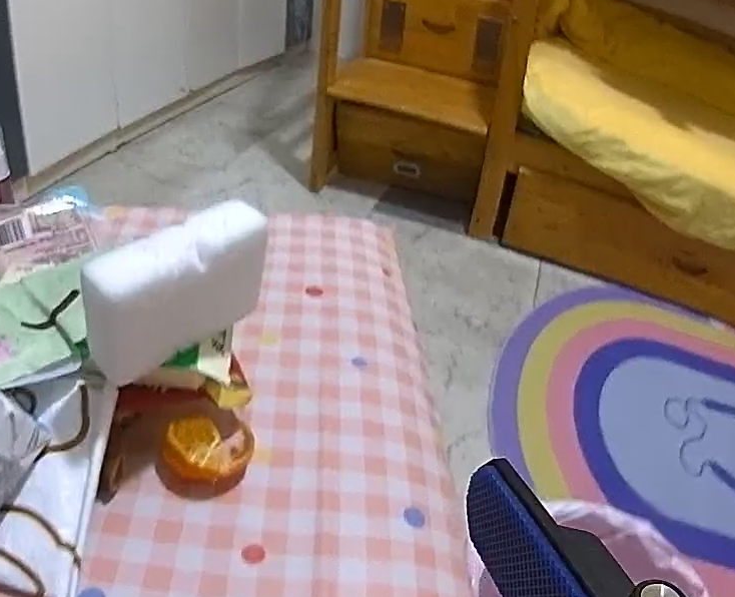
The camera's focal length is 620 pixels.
**Question:** Which object, the point at (601, 247) or the point at (625, 49), has more distance to the camera?
**Answer:** the point at (625, 49)

**Question:** What depth would a depth sensor at the camera report for the point at (433, 515)?
**Answer:** 0.36 m

**Question:** What distance is the point at (404, 549) from the camera at?
**Answer:** 0.33 m

**Question:** what is distance of the point at (132, 128) to the camera
**Answer:** 1.74 m

**Question:** How far is the point at (641, 197) from me, looking through this camera?
**Answer:** 1.30 m

**Question:** What distance is the point at (564, 152) from the camera at?
**Answer:** 1.33 m

**Question:** Estimate the true distance between the point at (641, 197) and the point at (601, 247).
**Answer:** 0.16 m

